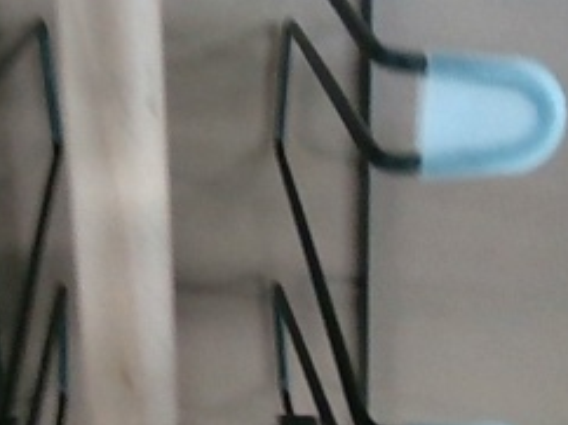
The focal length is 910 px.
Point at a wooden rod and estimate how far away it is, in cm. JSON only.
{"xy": [111, 137], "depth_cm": 15.0}
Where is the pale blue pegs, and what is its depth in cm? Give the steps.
Position in the image: (487, 118)
Edges: (416, 116), (566, 116)
Size in the image = 566 - 416 = 150 px
Physical size ≈ 2.6 cm
Depth = focal length × physical size / size in the image = 910 × 2.6 / 150 = 15.8 cm
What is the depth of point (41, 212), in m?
0.306
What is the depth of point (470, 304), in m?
0.317
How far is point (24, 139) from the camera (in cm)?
30.4
